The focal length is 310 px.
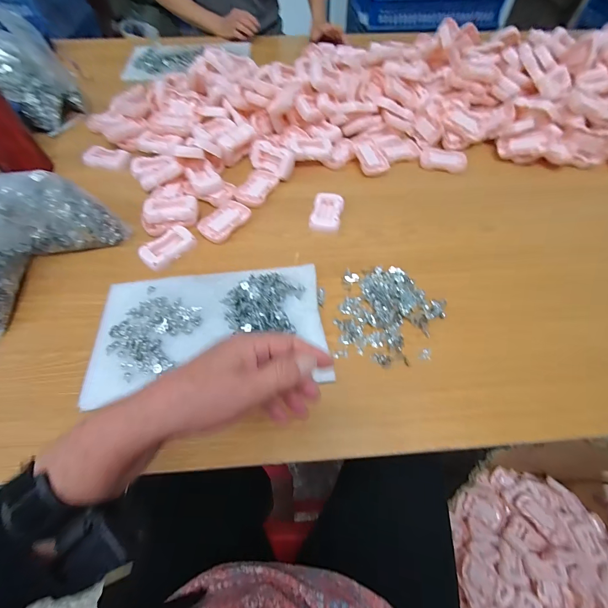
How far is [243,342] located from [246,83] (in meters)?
0.650

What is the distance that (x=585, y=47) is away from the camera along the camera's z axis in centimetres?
64.5

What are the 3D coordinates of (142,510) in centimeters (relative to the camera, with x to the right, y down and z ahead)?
(-23.3, 29.9, 45.4)

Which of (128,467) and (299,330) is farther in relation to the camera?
(299,330)

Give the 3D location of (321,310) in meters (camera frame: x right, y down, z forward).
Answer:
(0.025, 0.010, 0.451)

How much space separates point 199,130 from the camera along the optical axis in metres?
0.625

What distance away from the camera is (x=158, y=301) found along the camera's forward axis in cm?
45.7

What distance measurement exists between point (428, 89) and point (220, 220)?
60.6 cm

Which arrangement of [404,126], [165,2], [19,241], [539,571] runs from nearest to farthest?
1. [19,241]
2. [404,126]
3. [539,571]
4. [165,2]

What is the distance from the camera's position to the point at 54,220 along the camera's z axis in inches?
18.94

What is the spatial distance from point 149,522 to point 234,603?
0.207 m

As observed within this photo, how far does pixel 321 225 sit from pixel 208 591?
513 mm

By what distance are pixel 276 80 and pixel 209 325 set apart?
0.586 metres

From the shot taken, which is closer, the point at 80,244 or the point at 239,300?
the point at 239,300

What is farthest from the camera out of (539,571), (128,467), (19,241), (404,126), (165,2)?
(165,2)

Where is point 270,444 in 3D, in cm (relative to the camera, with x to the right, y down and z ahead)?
(-3.9, 16.3, 36.4)

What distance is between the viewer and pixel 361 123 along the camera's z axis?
649mm

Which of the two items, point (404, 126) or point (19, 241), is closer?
point (19, 241)

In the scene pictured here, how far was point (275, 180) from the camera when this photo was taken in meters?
0.605

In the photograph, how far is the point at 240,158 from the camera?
2.119 ft

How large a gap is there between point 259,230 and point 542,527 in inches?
38.46

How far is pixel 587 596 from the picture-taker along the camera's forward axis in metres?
0.756

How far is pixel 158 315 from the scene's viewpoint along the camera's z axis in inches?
17.47
